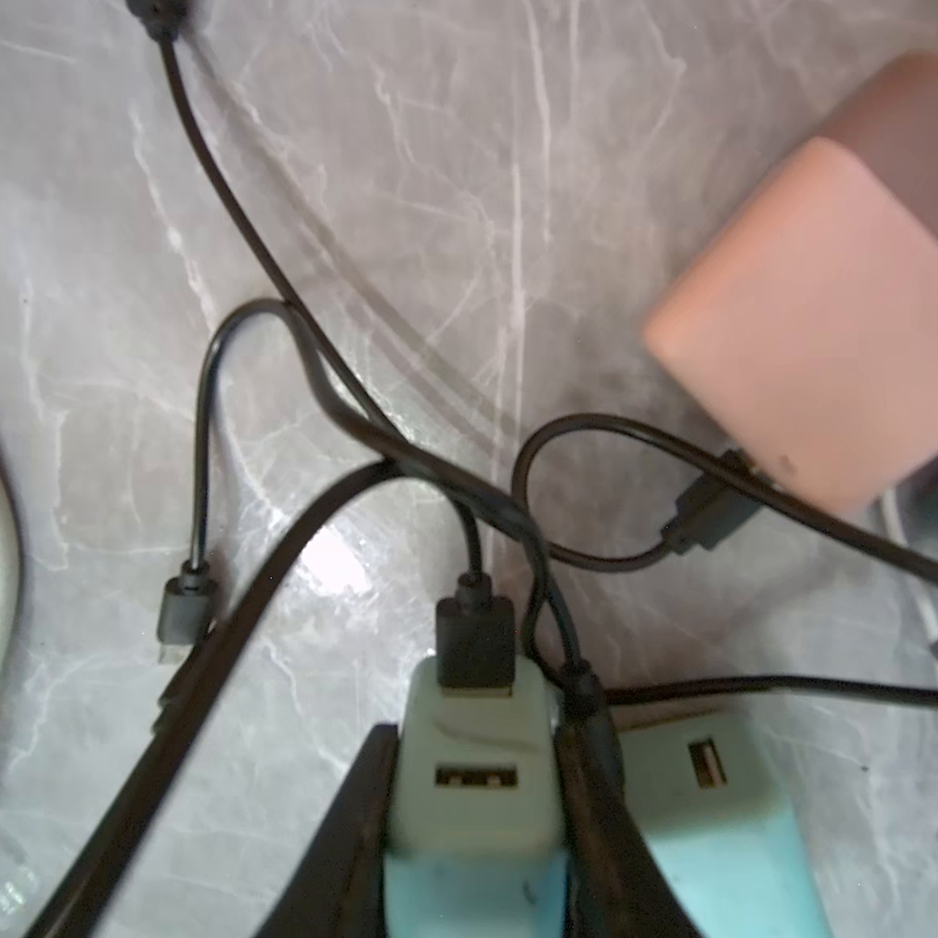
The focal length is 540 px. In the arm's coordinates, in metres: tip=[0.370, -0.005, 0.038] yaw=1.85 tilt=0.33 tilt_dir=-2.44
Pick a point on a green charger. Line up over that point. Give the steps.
Green charger: pixel (472, 816)
Where the gripper would land: (479, 751)
Error right in the image ≈ 0.002 m
Error up in the image ≈ 0.008 m (measured parallel to the ground, though from here the point appears below the landing spot)
Image right, in the arm's axes = (cos(yaw), sin(yaw)) = (cos(1.85), sin(1.85)) = (-0.276, 0.961)
Image up, in the arm's axes = (-sin(yaw), cos(yaw)) = (-0.961, -0.276)
Move = error right * image right + error up * image up = 0.002 * (-0.276, 0.961) + 0.008 * (-0.961, -0.276) = (-0.008, 0.000) m
Goal = tip + move = (0.370, -0.005) + (-0.008, 0.000) = (0.362, -0.005) m
Distance to move = sqrt((-0.008)^2 + 0.000^2) = 0.008 m
Lined up before the move (within 0.02 m)? 0.008 < 0.02, so yes
